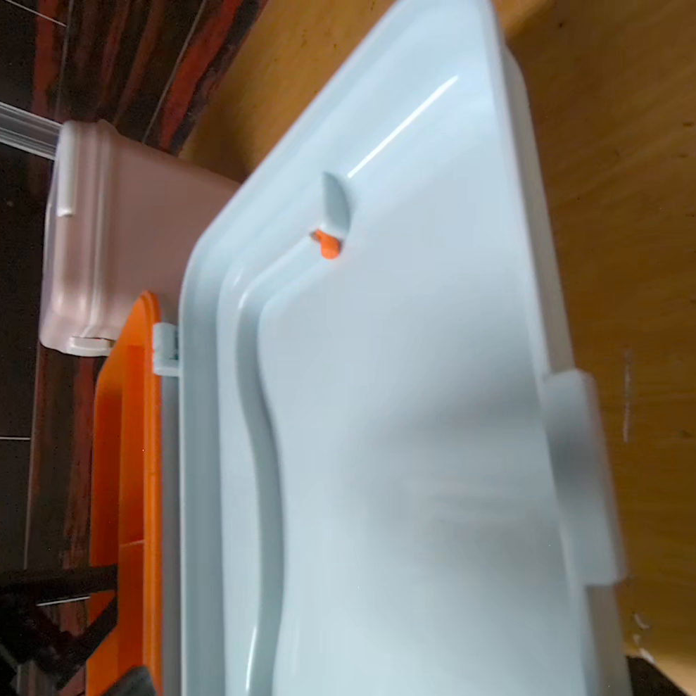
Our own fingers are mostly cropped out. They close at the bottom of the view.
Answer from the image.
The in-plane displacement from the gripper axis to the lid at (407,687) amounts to 0.008 metres to the right and 0.039 metres down.
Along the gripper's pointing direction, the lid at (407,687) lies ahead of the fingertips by 0.028 metres.
